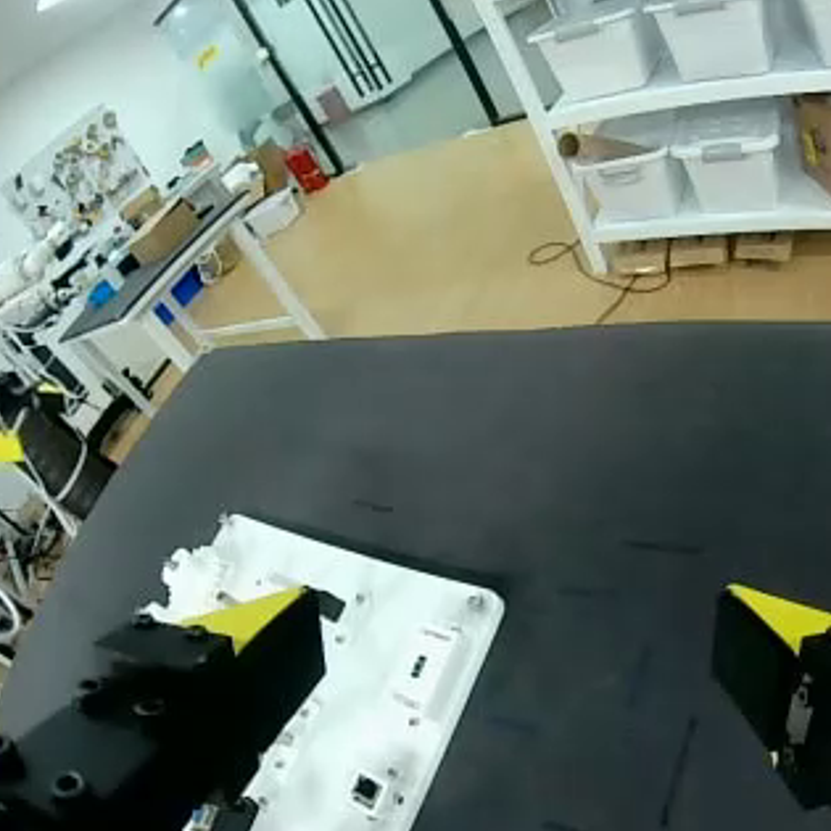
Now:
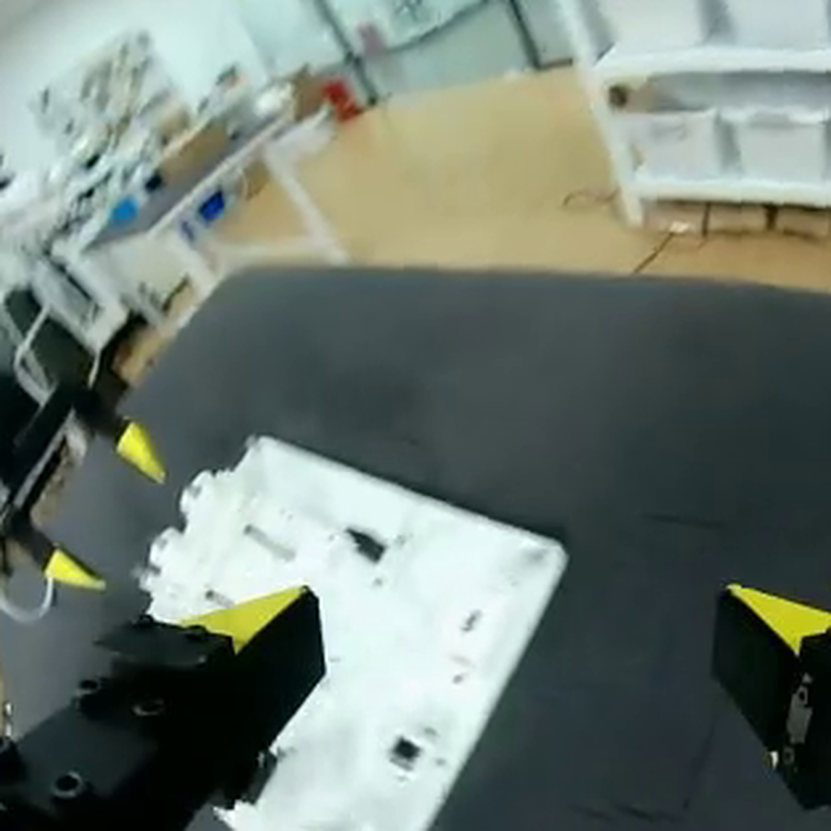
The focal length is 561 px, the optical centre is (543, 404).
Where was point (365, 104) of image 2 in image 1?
[330, 173]
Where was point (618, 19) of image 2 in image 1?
[563, 68]
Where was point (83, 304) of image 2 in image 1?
[67, 390]
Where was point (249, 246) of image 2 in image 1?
[225, 326]
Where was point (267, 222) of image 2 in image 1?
[241, 301]
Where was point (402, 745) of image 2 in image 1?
[364, 784]
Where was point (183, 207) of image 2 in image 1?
[158, 288]
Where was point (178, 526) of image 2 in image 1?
[161, 597]
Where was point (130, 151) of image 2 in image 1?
[103, 233]
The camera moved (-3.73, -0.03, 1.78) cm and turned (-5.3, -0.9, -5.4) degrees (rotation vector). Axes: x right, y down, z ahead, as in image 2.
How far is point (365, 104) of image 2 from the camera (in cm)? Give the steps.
In image 1: (330, 173)
Lens distortion: too large to triangulate
Depth by eye ≈ 342.6 cm
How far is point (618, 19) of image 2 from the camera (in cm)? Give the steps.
In image 1: (563, 68)
Lens distortion: too large to triangulate
Depth by eye ≈ 116.0 cm
